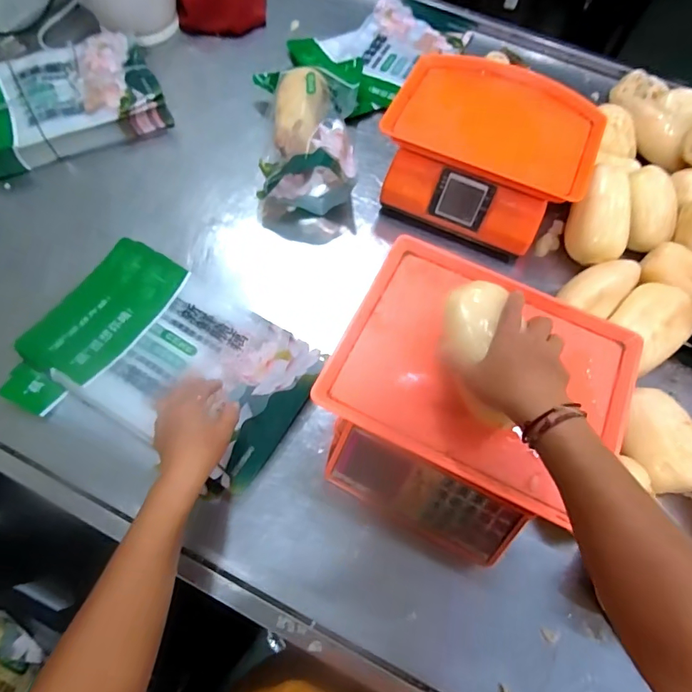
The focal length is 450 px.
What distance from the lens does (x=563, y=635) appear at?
480mm

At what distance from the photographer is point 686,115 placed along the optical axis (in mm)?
740

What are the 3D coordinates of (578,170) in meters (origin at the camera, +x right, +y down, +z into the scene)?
(0.312, -0.235, 0.605)

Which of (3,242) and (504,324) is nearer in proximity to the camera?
(504,324)

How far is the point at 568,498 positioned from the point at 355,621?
0.29 meters

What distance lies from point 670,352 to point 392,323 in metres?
0.37

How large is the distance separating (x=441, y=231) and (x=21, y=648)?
707 millimetres

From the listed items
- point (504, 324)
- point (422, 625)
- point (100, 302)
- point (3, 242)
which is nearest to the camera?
point (504, 324)

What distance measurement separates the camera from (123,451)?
53.9 cm

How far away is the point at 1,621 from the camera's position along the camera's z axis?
447mm

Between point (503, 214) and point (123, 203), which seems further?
point (123, 203)

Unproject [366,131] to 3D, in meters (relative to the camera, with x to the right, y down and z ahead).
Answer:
(0.035, -0.365, 0.768)

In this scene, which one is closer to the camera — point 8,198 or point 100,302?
point 100,302

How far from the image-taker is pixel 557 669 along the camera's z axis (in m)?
0.46

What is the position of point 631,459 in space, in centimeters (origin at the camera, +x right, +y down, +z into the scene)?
(32.0, 12.7, 50.6)

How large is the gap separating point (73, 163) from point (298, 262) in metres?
0.41

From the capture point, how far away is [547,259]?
697 millimetres

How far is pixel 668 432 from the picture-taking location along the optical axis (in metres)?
0.52

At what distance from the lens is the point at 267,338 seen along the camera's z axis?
0.58 m

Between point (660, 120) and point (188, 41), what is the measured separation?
2.745 ft

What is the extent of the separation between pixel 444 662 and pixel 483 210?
1.822 feet

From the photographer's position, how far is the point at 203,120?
0.78 meters

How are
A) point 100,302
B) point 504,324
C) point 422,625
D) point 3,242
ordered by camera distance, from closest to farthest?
point 504,324 → point 422,625 → point 100,302 → point 3,242
